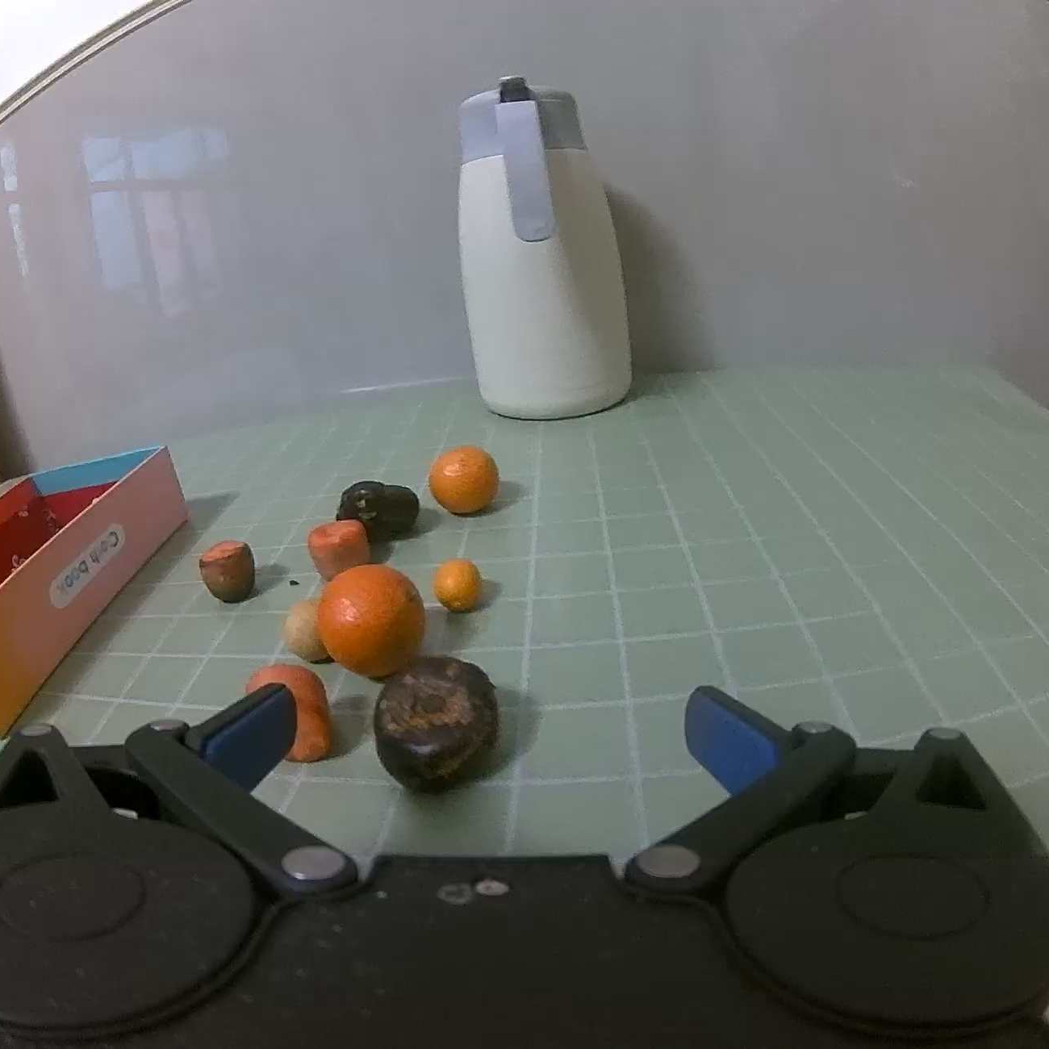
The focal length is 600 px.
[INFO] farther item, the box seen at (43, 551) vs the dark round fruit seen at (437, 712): box
